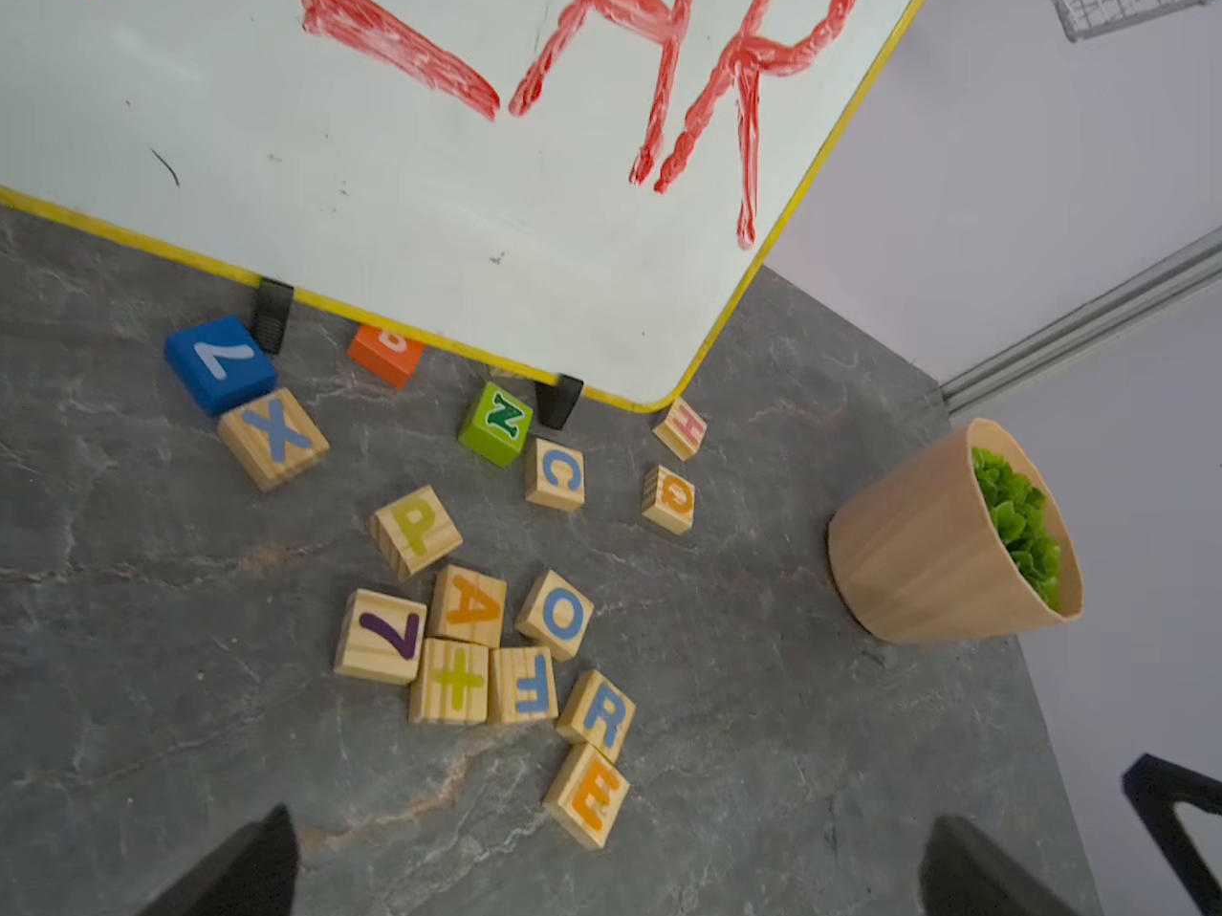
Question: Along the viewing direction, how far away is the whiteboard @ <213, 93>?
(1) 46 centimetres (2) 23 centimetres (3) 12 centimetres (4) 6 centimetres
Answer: (2)

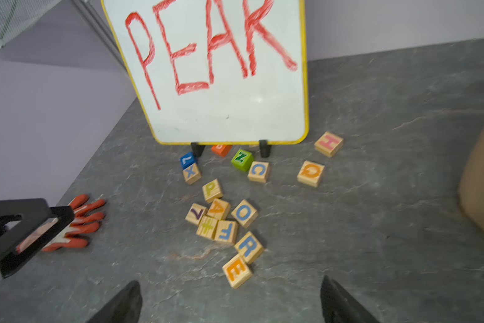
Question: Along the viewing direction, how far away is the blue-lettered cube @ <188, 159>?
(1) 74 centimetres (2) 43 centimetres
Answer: (2)

